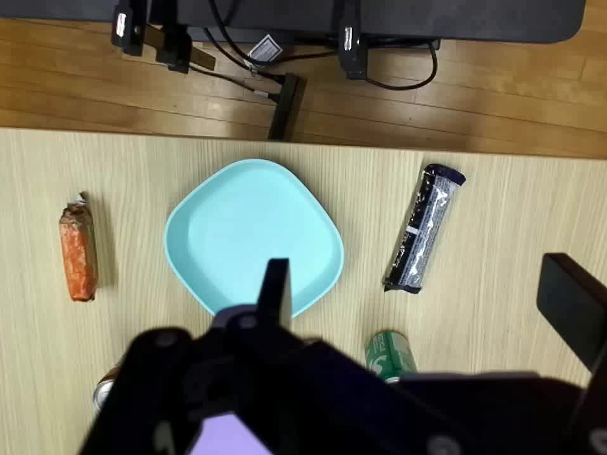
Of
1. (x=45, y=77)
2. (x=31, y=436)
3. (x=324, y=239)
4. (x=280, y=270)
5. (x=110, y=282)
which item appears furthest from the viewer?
(x=45, y=77)

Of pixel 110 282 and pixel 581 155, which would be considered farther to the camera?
pixel 581 155

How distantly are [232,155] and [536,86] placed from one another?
3.156 ft

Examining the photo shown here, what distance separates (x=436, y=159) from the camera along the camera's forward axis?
51.6 cm

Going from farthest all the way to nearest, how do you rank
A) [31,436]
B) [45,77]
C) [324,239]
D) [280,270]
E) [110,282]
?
1. [45,77]
2. [31,436]
3. [110,282]
4. [324,239]
5. [280,270]

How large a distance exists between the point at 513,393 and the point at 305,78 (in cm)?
120.1

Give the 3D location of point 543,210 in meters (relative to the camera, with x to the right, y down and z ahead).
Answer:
(0.277, -0.019, 0.518)

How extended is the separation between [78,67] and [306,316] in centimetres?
106.1

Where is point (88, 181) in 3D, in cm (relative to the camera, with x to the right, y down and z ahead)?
(-25.3, -5.5, 56.1)

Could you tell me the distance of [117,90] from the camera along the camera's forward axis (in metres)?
1.27

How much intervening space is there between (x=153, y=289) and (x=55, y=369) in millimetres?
183

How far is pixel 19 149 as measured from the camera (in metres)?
0.56

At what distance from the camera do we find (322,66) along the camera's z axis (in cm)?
119.8

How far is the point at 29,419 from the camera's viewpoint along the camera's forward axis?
65.6cm

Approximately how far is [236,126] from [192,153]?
0.75 m

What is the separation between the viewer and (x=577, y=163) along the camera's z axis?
0.50 meters

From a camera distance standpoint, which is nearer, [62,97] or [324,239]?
[324,239]

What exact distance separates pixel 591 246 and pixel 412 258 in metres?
0.21

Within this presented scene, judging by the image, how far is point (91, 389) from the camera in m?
0.64

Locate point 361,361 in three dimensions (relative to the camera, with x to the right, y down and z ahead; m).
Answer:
(0.075, 0.171, 0.588)

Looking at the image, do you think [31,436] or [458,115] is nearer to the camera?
[31,436]

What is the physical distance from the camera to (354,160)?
52.5 cm

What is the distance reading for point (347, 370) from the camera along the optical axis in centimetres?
8.8
